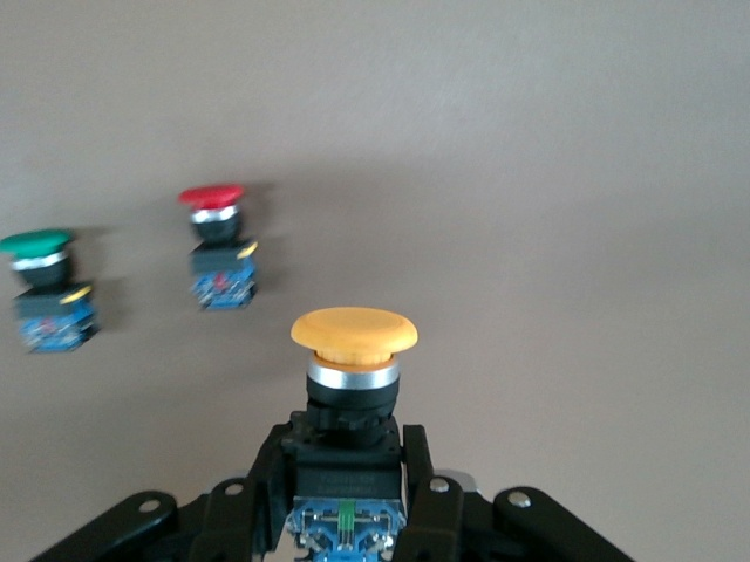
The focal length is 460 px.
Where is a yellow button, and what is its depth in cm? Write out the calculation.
Pixel: (355, 336)
Endpoints: (292, 336), (416, 336)
Size in the image = 416 - 292 = 124 px
Real size ≈ 4.3 cm
Distance = focal length × real size / size in the image = 460 × 4.3 / 124 = 16.0 cm
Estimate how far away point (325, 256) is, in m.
0.323
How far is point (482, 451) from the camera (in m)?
0.376
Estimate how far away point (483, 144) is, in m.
0.303
